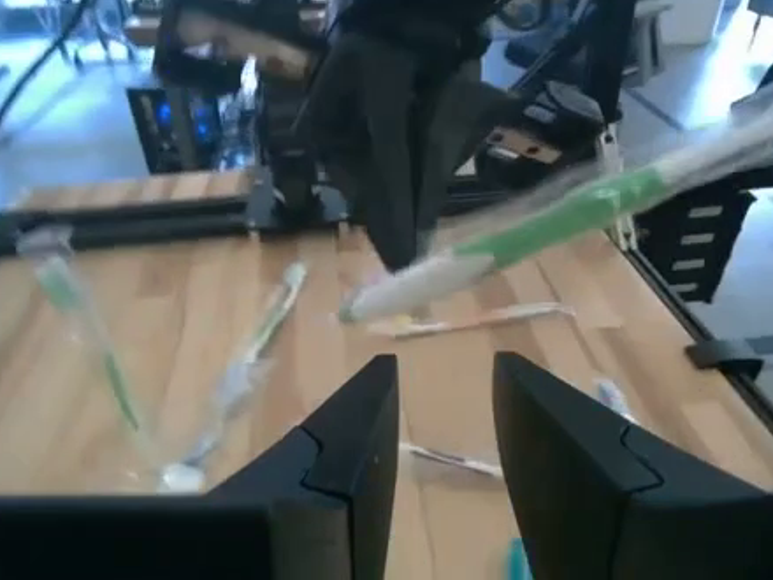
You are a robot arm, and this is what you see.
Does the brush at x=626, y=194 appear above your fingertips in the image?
yes
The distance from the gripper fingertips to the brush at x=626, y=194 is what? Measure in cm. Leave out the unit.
7
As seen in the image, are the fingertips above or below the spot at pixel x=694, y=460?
above
